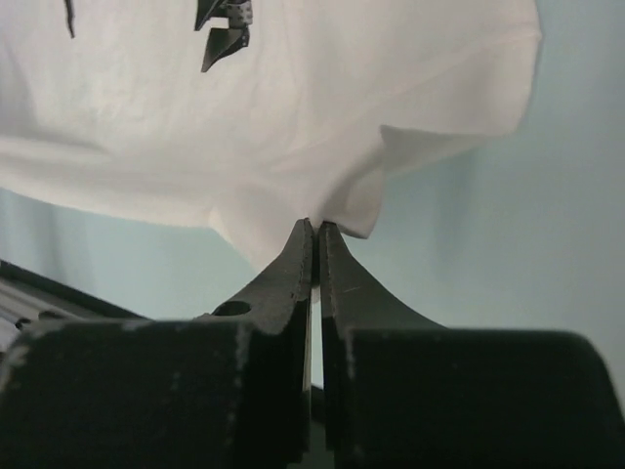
Along the camera's viewing axis, the surface at 455,266 is 245 millimeters out.
The camera's distance to the surface at 477,291 comes out to 240 millimeters.
Relative to the camera, the surface at 135,86 sits at a depth of 359 millimeters.
